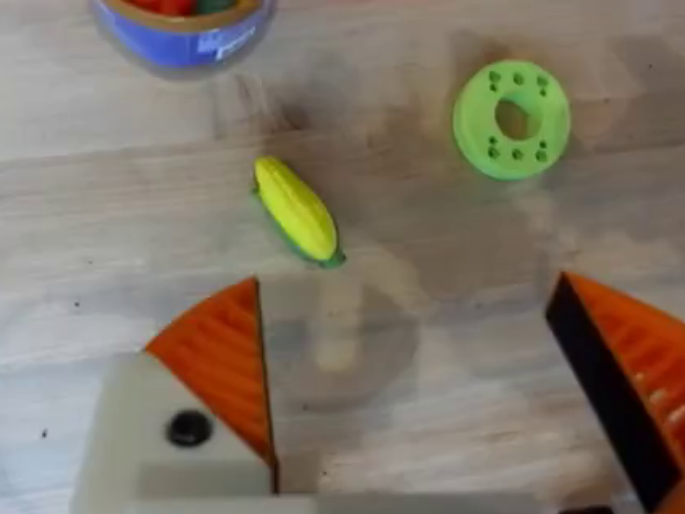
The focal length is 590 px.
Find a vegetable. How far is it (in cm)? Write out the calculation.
Position in the image: (296, 210)
Edges: (259, 155), (335, 264)
Apparent size = √((335 − 259)² + (264 − 155)²) = 133 px
Real size ≈ 9.4 cm
Distance from the camera = focal length × real size ÷ apparent size = 590 × 9.4 ÷ 133 = 41.7 cm
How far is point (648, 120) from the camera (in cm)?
50.2
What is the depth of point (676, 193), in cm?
49.5
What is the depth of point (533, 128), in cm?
46.4
